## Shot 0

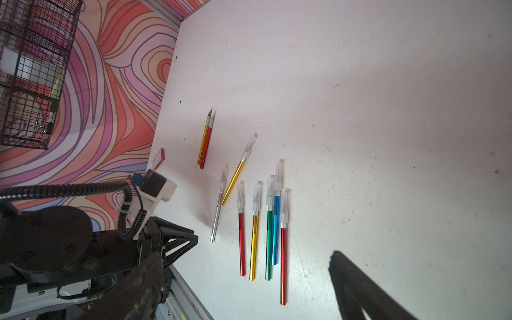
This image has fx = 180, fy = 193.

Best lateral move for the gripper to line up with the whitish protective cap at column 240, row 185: left.
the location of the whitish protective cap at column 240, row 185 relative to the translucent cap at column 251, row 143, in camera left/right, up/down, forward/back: 2.0 centimeters to the left, 7.5 centimeters down and 0.0 centimeters forward
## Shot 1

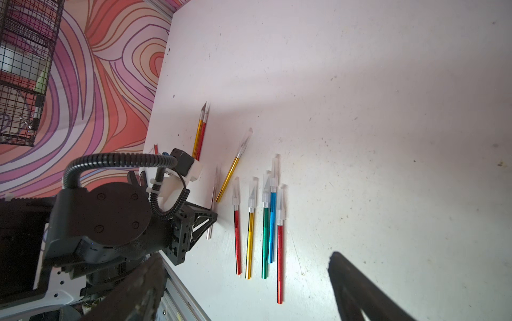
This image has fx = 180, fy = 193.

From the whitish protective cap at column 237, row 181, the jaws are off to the right as seen in the photo.
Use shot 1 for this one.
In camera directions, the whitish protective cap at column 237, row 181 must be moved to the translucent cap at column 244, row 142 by 1.3 centimeters to the right, 6.8 centimeters up and 0.2 centimeters forward.
